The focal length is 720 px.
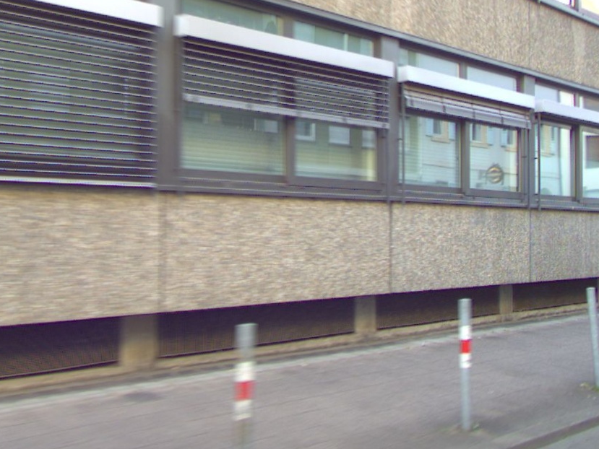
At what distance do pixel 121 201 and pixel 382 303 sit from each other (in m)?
4.38

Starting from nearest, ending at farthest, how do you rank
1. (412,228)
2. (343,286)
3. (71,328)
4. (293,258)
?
(71,328), (293,258), (343,286), (412,228)

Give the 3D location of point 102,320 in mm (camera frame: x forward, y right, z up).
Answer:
(6395, -1798, -849)

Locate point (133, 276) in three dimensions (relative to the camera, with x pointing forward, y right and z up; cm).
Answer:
(617, -146, -44)

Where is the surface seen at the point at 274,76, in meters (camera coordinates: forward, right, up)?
(7.36, -0.27, 1.45)

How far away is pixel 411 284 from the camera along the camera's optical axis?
30.3ft

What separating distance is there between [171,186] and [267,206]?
1.29m

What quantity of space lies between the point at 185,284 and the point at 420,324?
4314mm

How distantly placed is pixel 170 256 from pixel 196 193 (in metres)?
0.65

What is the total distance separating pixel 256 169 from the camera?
290 inches

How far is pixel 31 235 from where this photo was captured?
5.47 m

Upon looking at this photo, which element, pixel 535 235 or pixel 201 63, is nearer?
pixel 201 63

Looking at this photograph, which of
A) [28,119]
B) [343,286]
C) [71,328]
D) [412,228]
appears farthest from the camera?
[412,228]

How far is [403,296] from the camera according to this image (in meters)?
9.75

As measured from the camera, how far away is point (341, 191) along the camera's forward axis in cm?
818

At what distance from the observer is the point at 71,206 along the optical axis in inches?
226

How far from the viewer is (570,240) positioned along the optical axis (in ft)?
40.5

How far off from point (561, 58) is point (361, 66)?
5.08 metres

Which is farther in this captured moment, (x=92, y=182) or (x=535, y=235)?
(x=535, y=235)

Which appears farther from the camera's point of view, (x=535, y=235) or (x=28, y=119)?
(x=535, y=235)

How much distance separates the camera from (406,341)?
922 centimetres

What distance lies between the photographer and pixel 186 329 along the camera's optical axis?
711cm

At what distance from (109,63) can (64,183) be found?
42.5 inches
